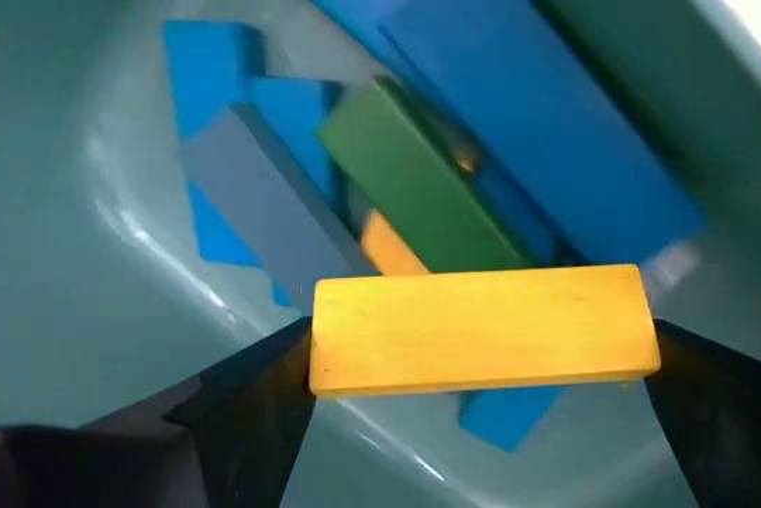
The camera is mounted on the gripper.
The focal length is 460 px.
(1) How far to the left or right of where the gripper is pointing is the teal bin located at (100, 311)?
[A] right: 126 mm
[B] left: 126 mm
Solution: B
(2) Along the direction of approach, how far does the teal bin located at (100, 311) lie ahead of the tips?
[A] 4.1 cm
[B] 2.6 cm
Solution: A
